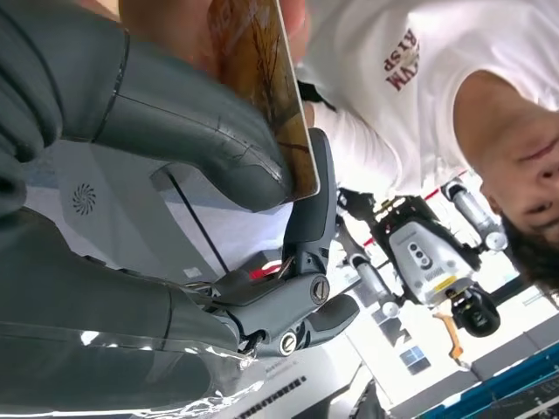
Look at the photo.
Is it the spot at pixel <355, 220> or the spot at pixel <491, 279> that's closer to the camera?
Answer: The spot at pixel <355, 220>
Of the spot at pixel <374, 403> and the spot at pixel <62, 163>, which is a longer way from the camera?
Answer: The spot at pixel <374, 403>
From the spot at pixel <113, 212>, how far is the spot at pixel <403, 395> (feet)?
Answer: 13.9 feet
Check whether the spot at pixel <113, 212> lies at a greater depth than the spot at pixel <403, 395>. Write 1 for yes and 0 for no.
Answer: 0
